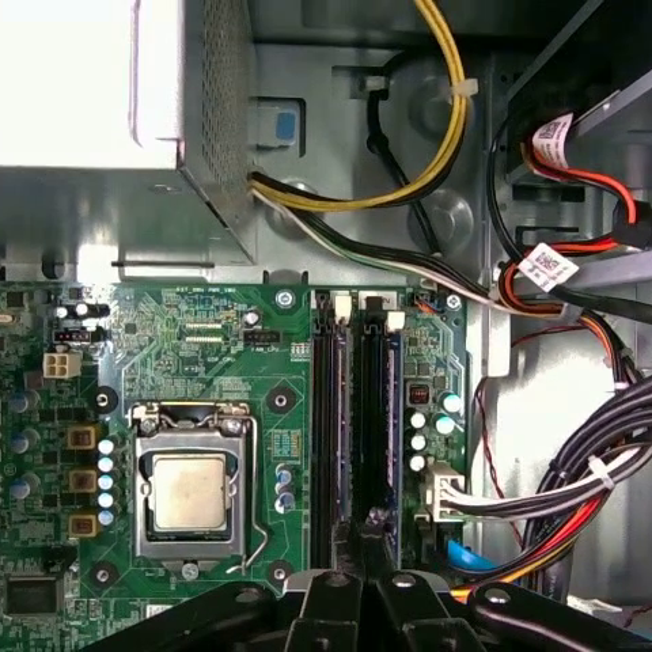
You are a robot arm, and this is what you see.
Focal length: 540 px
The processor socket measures 3.2cm across.
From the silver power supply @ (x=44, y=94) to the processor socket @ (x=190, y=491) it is 17.4cm.
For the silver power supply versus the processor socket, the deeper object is the processor socket.
